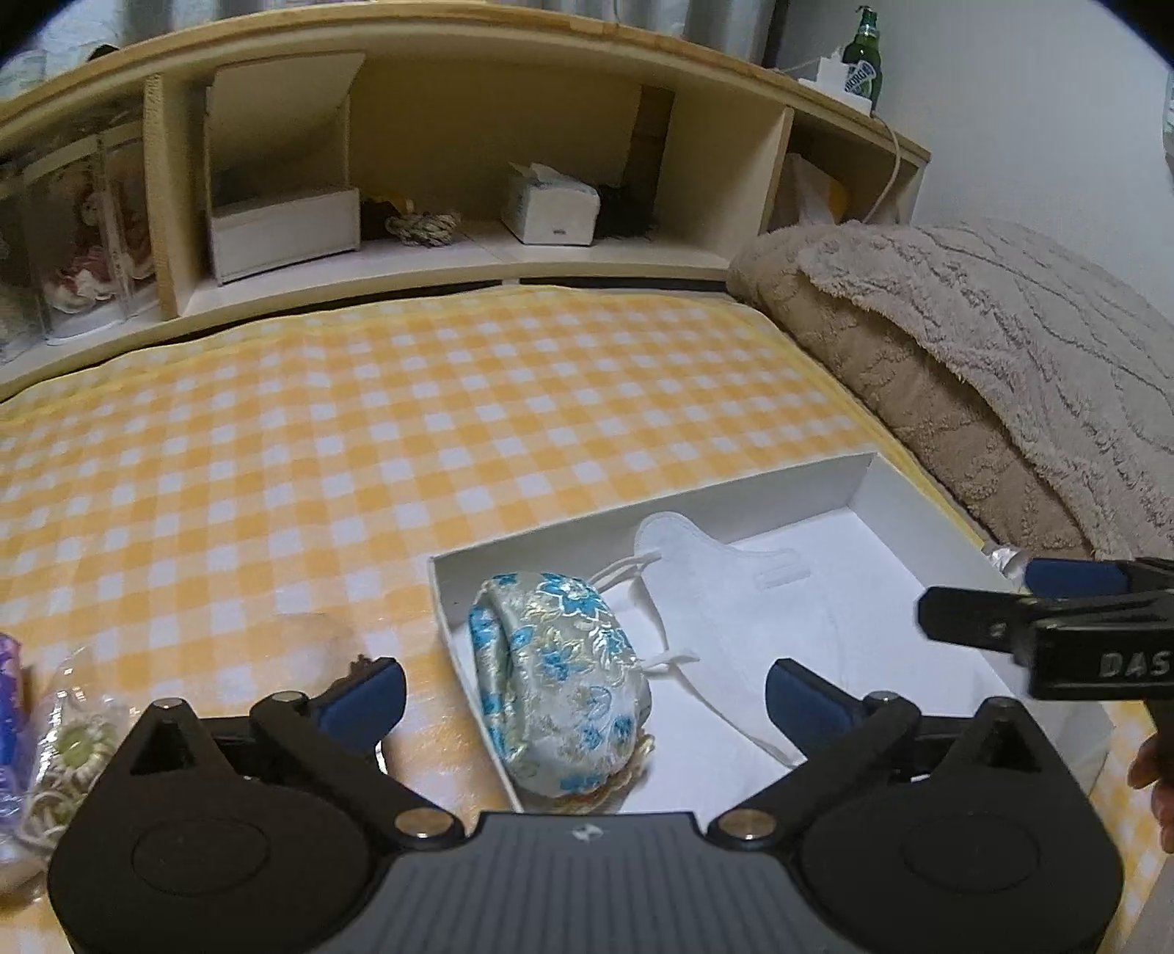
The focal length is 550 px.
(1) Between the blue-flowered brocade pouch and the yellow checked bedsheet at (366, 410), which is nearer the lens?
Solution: The blue-flowered brocade pouch.
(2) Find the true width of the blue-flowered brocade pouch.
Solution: 6.2 centimeters.
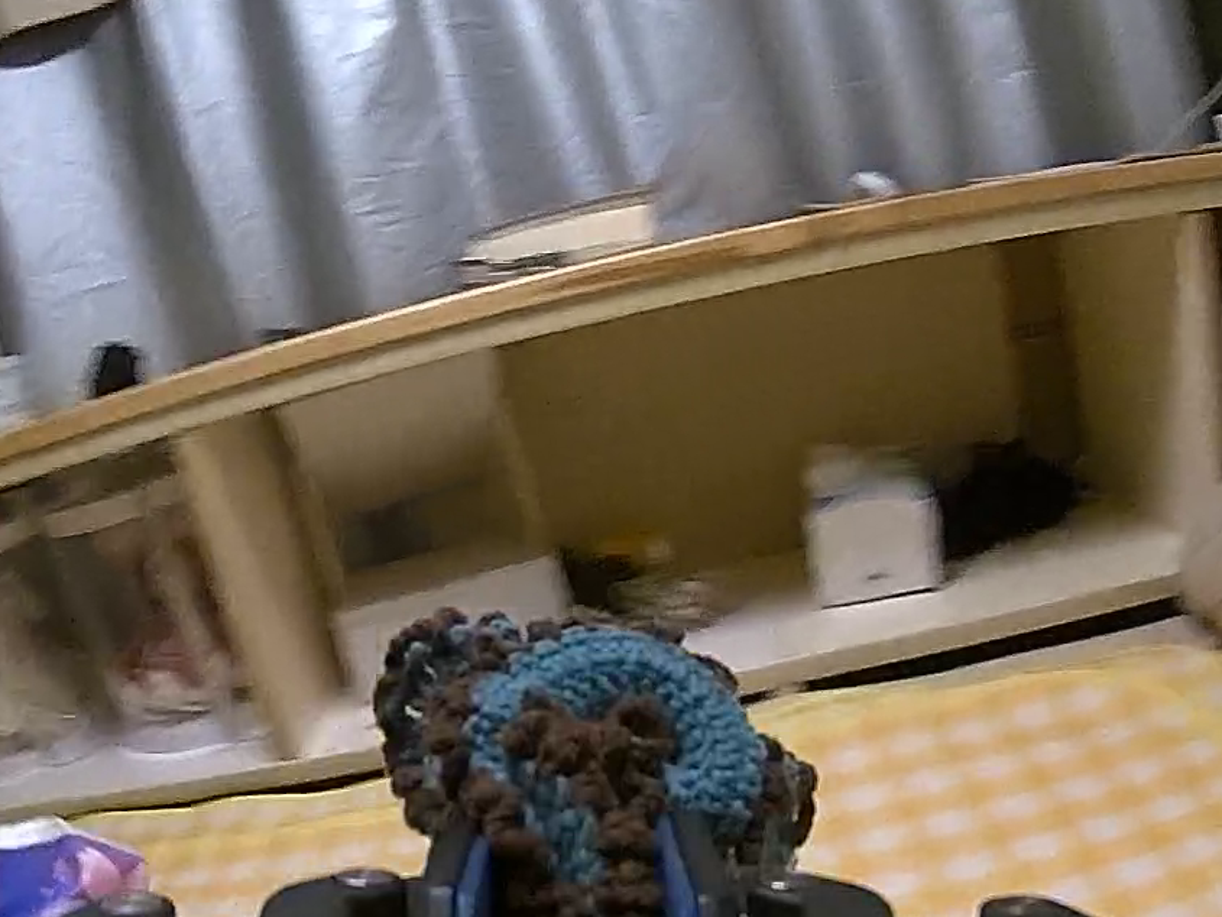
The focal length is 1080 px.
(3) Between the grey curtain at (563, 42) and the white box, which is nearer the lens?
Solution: The white box.
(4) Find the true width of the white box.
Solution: 10.2 centimeters.
